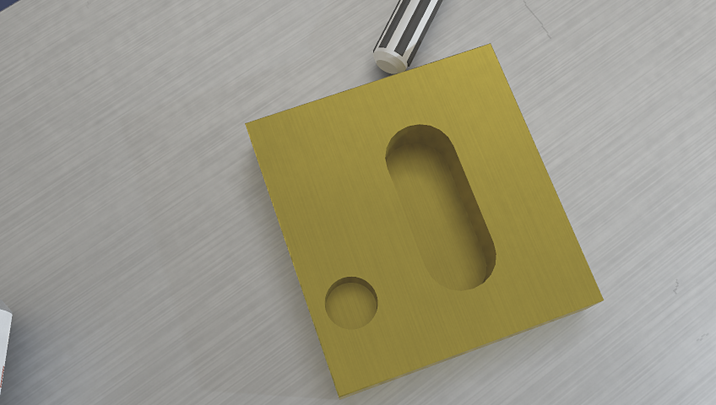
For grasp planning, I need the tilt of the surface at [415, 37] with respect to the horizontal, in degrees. roughly 53°
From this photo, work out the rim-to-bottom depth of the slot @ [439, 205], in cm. roughly 2.5cm
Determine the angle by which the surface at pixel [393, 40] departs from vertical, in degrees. roughly 83°
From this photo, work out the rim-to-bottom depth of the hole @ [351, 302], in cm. roughly 1.5cm
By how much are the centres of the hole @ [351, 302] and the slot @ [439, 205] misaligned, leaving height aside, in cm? roughly 5.8cm
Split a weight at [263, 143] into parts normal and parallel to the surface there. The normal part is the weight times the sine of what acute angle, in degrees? roughly 90°
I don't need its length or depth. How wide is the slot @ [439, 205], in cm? roughly 3.2cm
